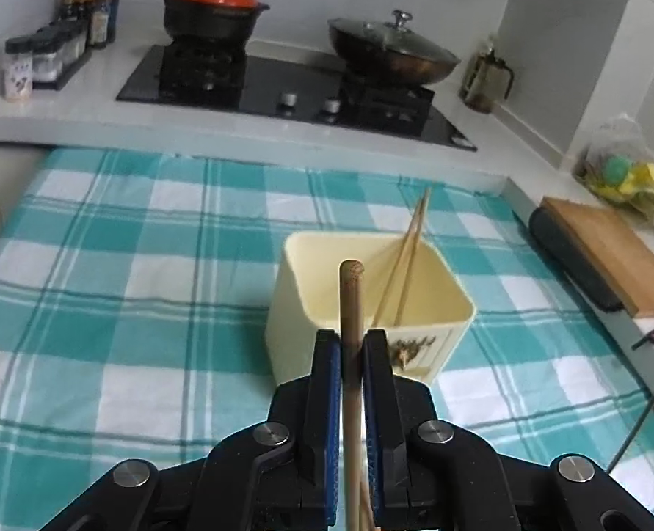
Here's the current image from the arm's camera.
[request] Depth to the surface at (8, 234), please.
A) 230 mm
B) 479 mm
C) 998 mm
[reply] B)
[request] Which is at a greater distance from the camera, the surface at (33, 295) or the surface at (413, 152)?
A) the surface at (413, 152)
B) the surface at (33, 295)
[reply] A)
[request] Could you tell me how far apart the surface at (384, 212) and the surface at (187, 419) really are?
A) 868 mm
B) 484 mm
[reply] B)
